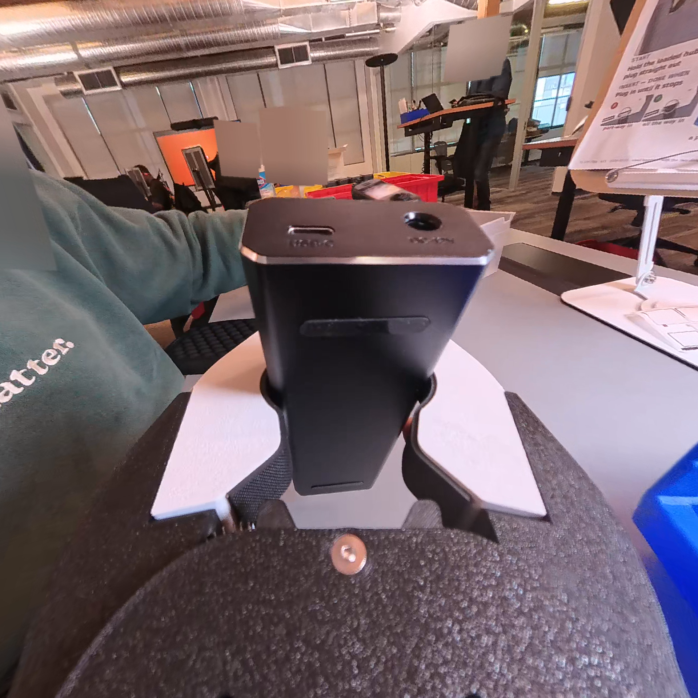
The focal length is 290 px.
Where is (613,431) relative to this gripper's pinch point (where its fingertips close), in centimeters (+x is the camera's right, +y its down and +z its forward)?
(22.0, 7.7, 9.9)

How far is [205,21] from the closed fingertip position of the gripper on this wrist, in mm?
6483

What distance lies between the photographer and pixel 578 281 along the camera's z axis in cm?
47.4

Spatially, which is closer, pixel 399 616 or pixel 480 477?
pixel 399 616

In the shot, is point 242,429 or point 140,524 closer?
point 140,524

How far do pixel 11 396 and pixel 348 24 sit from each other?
688.5cm

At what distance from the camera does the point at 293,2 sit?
413.1 cm

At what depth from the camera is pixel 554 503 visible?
0.06 meters

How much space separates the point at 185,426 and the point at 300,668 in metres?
0.06

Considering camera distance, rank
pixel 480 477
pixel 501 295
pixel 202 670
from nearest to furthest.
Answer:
pixel 202 670, pixel 480 477, pixel 501 295

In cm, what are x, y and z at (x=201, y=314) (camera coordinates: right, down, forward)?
(-32.9, -7.7, 65.4)

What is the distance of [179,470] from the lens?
0.07 metres

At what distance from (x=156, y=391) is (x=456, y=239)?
369 millimetres

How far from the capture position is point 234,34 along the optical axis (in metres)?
4.50

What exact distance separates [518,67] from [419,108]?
3.00m

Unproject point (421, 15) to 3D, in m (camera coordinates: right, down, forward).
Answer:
(1.087, -4.970, 4.368)

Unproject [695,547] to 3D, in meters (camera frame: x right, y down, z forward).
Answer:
(0.157, 0.090, 0.132)

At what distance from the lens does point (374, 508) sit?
21.9cm

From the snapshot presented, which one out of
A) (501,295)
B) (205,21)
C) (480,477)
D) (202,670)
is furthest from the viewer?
(205,21)

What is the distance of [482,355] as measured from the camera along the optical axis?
0.35 metres

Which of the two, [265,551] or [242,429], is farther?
[242,429]

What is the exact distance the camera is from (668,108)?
296 mm

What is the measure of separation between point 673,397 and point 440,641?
0.36 metres

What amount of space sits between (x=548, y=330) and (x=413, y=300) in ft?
1.29

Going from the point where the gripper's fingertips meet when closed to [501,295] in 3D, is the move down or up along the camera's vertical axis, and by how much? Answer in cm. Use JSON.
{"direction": "up", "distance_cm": 7.9}

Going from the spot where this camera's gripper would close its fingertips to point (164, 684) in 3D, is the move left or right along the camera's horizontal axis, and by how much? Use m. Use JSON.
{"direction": "left", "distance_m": 0.023}

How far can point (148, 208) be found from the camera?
1203 millimetres
